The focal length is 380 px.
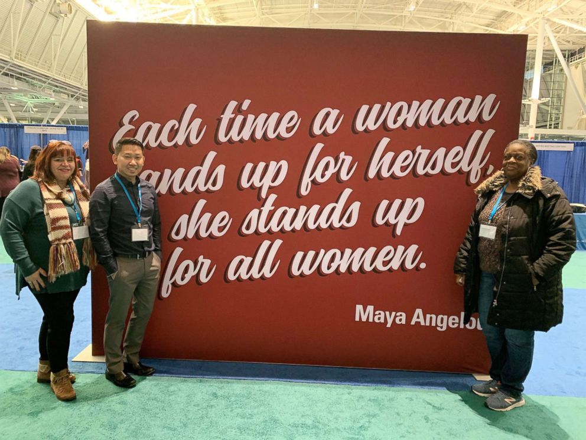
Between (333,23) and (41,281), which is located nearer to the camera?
(41,281)

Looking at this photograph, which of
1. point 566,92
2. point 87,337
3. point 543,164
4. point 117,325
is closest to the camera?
point 117,325

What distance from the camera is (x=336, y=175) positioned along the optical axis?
296 centimetres

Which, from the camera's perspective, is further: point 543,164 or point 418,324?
point 543,164

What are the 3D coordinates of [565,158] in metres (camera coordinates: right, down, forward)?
(7.75, -1.76, 10.89)

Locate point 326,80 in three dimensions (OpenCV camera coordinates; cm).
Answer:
(25, -105, 290)

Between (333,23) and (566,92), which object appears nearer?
(333,23)

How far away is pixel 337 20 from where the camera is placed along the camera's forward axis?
18281 mm

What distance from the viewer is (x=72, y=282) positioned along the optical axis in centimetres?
241

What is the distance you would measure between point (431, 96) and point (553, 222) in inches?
49.1

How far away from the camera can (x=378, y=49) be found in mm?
2867

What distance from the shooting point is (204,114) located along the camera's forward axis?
9.74 ft

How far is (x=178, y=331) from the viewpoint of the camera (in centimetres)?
312

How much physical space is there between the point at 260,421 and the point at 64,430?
44.3 inches

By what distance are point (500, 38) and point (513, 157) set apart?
1.04 metres

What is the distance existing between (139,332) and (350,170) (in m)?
2.01

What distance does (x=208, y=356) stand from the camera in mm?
3146

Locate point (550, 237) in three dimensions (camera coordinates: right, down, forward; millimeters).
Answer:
(1514, 103, 2250)

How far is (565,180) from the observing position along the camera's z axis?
36.2 ft

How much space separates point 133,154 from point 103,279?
1.11 m

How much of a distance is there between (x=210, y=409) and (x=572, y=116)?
26467 mm

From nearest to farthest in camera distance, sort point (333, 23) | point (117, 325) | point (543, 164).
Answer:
point (117, 325) → point (543, 164) → point (333, 23)

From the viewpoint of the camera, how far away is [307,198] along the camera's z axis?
9.81ft
